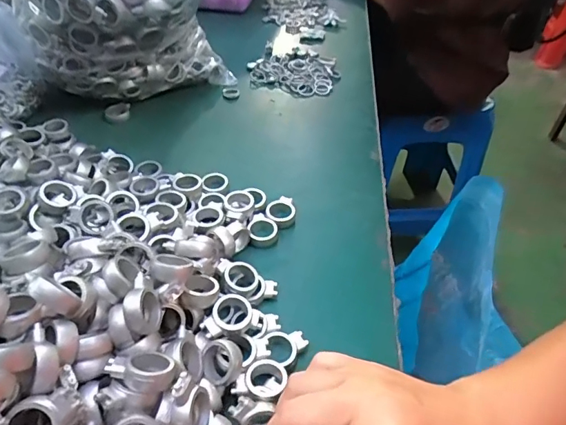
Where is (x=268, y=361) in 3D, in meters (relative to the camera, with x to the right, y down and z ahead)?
(-0.009, 0.094, 0.274)

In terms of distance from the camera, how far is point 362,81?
1.931 feet

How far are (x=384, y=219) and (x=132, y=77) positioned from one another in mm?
309

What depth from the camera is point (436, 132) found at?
98.5cm

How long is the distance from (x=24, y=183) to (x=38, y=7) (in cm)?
16.6

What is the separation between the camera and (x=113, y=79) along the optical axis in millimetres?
466

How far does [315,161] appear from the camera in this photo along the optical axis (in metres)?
0.453

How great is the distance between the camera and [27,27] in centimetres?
40.9

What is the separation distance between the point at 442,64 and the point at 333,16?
0.906 feet

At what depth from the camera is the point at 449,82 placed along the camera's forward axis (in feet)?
2.945

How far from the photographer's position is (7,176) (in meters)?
0.354

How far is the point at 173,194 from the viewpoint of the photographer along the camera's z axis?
38.2cm

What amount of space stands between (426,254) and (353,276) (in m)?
0.173

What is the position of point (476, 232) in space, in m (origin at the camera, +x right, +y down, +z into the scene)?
(0.261, 0.026, 0.586)

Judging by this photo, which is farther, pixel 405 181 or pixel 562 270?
pixel 405 181

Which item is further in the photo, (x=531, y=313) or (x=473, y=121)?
(x=531, y=313)

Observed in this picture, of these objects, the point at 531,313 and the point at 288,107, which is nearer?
the point at 288,107

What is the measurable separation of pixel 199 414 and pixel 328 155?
0.985ft

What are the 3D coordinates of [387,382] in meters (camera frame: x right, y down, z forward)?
(0.055, 0.089, 0.228)

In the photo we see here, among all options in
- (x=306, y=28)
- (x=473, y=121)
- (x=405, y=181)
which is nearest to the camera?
(x=306, y=28)

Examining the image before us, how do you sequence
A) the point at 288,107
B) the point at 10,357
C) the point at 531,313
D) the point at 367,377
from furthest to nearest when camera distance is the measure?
the point at 531,313
the point at 288,107
the point at 367,377
the point at 10,357

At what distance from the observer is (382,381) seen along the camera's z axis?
226 millimetres

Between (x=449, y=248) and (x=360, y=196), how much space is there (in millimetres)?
290
